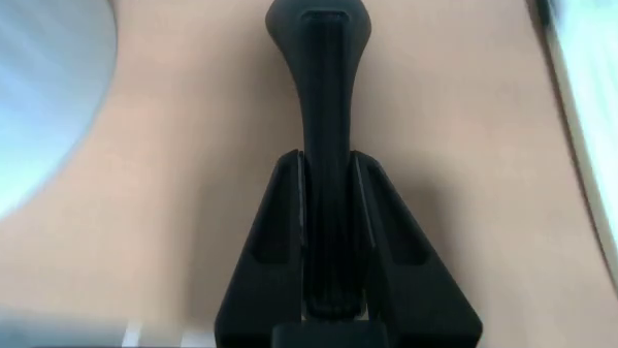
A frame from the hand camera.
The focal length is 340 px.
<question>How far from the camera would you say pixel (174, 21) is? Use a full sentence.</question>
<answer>Measured from the camera, pixel (174, 21) is 200 mm away.</answer>
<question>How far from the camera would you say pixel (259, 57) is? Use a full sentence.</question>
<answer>Measured from the camera, pixel (259, 57) is 188 mm away.</answer>
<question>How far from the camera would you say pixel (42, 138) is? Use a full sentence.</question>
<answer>Measured from the camera, pixel (42, 138) is 150 mm away.</answer>
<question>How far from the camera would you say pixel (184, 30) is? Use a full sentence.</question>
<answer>Measured from the camera, pixel (184, 30) is 197 mm away.</answer>
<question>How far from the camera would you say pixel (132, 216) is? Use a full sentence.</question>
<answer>Measured from the camera, pixel (132, 216) is 156 mm away.</answer>
